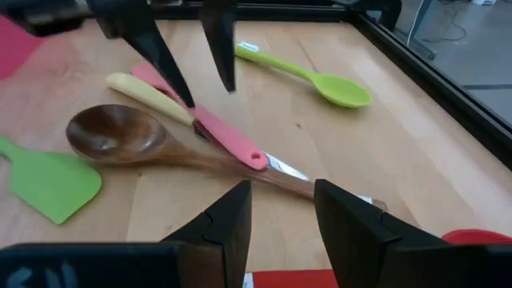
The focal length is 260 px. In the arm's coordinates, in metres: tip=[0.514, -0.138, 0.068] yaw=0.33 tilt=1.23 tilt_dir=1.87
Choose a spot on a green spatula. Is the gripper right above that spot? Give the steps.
Green spatula: at (48, 184)
Where the gripper would land: (268, 259)
Gap right in the picture ≈ -0.144 m
Gap up in the picture ≈ 0.041 m
Picture right, in the arm's axes = (cos(yaw), sin(yaw)) = (cos(0.33), sin(0.33)) = (0.946, 0.324)
Picture up, in the arm's axes = (-sin(yaw), cos(yaw)) = (-0.324, 0.946)
Move = gap right × picture right + gap up × picture up = -0.144 × (0.946, 0.324) + 0.041 × (-0.324, 0.946) = (-0.150, -0.008) m
Target = tip + move = (0.514, -0.138) + (-0.150, -0.008) = (0.364, -0.146) m
Distance to move = √((-0.150)² + (-0.008)²) = 0.150 m
Lined up (within 0.02 m)? 0.150 ≥ 0.02, so no
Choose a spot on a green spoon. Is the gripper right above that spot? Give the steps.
Green spoon: at (321, 80)
Where the gripper would land: (268, 259)
Gap right in the picture ≈ 0.060 m
Gap up in the picture ≈ 0.182 m
Picture right, in the arm's axes = (cos(yaw), sin(yaw)) = (cos(0.33), sin(0.33)) = (0.946, 0.324)
Picture up, in the arm's axes = (-sin(yaw), cos(yaw)) = (-0.324, 0.946)
Move = gap right × picture right + gap up × picture up = 0.060 × (0.946, 0.324) + 0.182 × (-0.324, 0.946) = (-0.002, 0.192) m
Target = tip + move = (0.514, -0.138) + (-0.002, 0.192) = (0.512, 0.054) m
Distance to move = √((-0.002)² + 0.192²) = 0.192 m
Lined up (within 0.02 m)? 0.192 ≥ 0.02, so no
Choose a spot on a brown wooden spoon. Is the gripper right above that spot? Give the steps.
Brown wooden spoon: at (116, 131)
Where the gripper would land: (268, 259)
Gap right in the picture ≈ -0.115 m
Gap up in the picture ≈ 0.086 m
Picture right, in the arm's axes = (cos(yaw), sin(yaw)) = (cos(0.33), sin(0.33)) = (0.946, 0.324)
Picture up, in the arm's axes = (-sin(yaw), cos(yaw)) = (-0.324, 0.946)
Move = gap right × picture right + gap up × picture up = -0.115 × (0.946, 0.324) + 0.086 × (-0.324, 0.946) = (-0.137, 0.044) m
Target = tip + move = (0.514, -0.138) + (-0.137, 0.044) = (0.377, -0.094) m
Distance to move = √((-0.137)² + 0.044²) = 0.144 m
Lined up (within 0.02 m)? 0.144 ≥ 0.02, so no
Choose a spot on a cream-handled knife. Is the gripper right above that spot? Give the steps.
Cream-handled knife: at (148, 91)
Where the gripper would land: (268, 259)
Gap right in the picture ≈ -0.111 m
Gap up in the picture ≈ 0.149 m
Picture right, in the arm's axes = (cos(yaw), sin(yaw)) = (cos(0.33), sin(0.33)) = (0.946, 0.324)
Picture up, in the arm's axes = (-sin(yaw), cos(yaw)) = (-0.324, 0.946)
Move = gap right × picture right + gap up × picture up = -0.111 × (0.946, 0.324) + 0.149 × (-0.324, 0.946) = (-0.153, 0.105) m
Target = tip + move = (0.514, -0.138) + (-0.153, 0.105) = (0.361, -0.033) m
Distance to move = √((-0.153)² + 0.105²) = 0.186 m
Lined up (within 0.02 m)? 0.186 ≥ 0.02, so no
